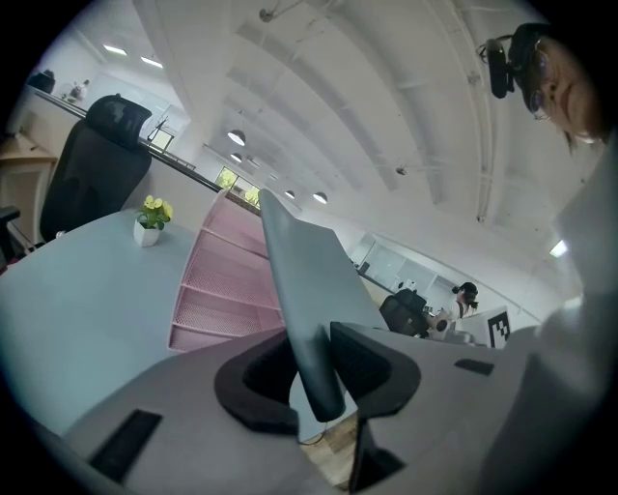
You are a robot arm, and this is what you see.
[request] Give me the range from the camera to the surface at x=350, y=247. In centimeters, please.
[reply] The photo places the surface at x=350, y=247 at a depth of 453 centimetres.
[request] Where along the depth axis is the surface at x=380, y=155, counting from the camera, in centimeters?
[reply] The distance from the camera to the surface at x=380, y=155 comes out to 297 centimetres.
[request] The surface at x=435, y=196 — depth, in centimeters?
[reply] The photo places the surface at x=435, y=196 at a depth of 283 centimetres.
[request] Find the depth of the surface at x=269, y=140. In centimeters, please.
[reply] The estimated depth of the surface at x=269, y=140 from the camera is 415 centimetres.
